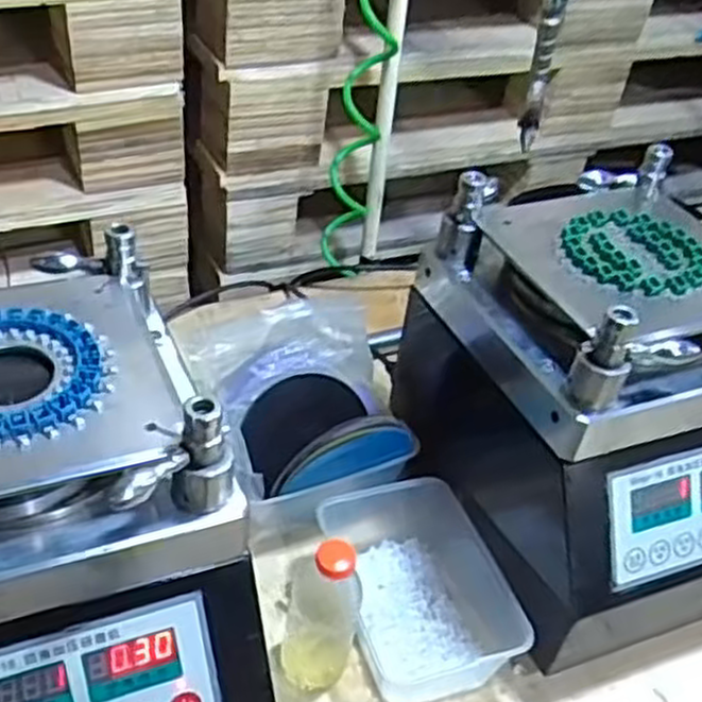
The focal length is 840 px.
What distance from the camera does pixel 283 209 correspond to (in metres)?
1.07

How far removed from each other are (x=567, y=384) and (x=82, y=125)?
62.7 cm

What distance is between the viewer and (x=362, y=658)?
64.2 centimetres

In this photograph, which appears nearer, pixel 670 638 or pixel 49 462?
pixel 49 462

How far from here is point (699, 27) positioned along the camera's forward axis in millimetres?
1221

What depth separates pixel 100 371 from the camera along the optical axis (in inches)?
18.22

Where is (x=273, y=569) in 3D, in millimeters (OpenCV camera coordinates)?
(-67, 189, 708)

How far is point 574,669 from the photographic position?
2.167ft

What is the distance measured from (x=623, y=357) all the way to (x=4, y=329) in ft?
1.23

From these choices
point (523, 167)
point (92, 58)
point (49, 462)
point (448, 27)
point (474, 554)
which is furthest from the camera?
point (523, 167)

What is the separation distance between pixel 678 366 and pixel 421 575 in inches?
10.83

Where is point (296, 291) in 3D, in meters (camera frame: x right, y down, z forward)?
(-0.066, -0.070, 1.011)

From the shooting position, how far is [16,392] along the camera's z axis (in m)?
0.46

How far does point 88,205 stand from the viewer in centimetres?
97.1

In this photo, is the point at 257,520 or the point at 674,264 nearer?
the point at 674,264

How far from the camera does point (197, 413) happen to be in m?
0.41

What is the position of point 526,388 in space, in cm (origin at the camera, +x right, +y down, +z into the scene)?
(12.1, 2.7, 59.3)

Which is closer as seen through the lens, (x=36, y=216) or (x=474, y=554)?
(x=474, y=554)

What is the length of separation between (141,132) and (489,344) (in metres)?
0.52

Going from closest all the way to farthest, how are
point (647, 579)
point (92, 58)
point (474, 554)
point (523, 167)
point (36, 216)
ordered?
point (647, 579), point (474, 554), point (92, 58), point (36, 216), point (523, 167)

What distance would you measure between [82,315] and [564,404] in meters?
0.31

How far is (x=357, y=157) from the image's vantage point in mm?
1097

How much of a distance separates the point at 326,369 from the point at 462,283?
0.526 feet
